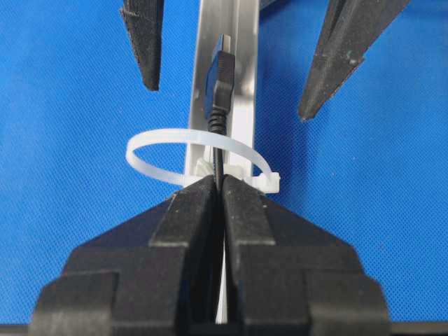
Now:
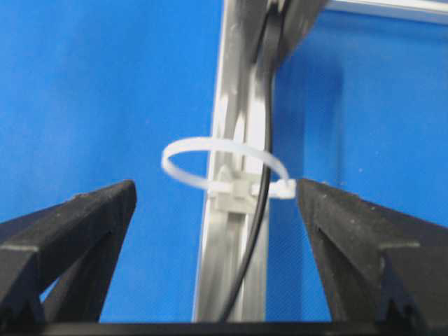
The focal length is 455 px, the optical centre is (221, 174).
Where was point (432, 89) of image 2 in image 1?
[430, 69]
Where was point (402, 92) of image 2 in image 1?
[397, 72]
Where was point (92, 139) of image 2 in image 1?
[59, 132]
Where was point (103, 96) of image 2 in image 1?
[71, 84]
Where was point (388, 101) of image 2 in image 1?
[382, 82]
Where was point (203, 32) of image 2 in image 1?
[180, 12]
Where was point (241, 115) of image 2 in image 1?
hidden
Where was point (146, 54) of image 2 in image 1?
[118, 37]
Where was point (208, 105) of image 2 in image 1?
[186, 92]
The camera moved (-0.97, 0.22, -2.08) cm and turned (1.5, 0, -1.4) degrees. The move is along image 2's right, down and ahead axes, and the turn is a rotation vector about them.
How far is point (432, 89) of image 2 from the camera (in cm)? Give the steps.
Match in image 1: (430, 69)
Lens distortion: small
Without the rotation = (430, 69) rotated by (-1.5, 0, 1.4) degrees = (431, 87)
Shift in y = 87 - 89 = -2 px, too small to triangulate
Depth by eye ≈ 27.2 cm
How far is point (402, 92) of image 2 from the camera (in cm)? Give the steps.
Match in image 1: (397, 72)
Lens distortion: small
Without the rotation = (397, 72) rotated by (-1.5, 0, 1.4) degrees = (398, 89)
Shift in x = 398 - 402 = -4 px, too small to triangulate
Depth by eye ≈ 27.0 cm
